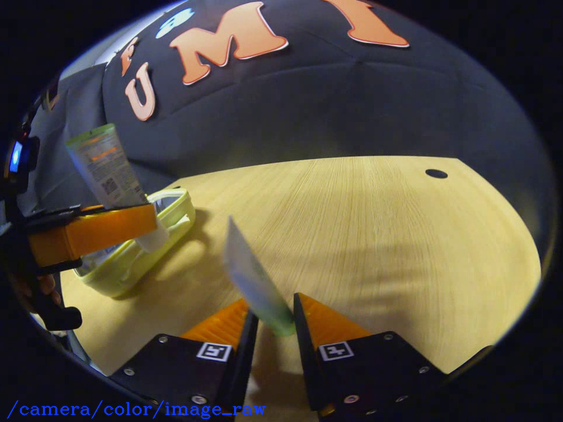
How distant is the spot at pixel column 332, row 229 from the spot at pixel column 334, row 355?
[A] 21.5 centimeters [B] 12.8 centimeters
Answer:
A
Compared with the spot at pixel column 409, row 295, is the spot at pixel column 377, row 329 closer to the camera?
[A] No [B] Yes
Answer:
B
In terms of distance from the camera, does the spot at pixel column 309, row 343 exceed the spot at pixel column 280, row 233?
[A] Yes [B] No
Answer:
B
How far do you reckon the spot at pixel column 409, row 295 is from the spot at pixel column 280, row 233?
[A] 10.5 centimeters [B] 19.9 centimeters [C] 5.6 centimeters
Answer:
B
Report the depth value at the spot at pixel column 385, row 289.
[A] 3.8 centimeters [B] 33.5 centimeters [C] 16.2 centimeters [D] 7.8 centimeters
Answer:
C
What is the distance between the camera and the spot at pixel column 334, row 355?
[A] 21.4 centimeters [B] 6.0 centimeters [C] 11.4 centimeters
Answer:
B
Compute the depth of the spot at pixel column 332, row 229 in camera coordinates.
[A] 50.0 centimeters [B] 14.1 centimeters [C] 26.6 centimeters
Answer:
C
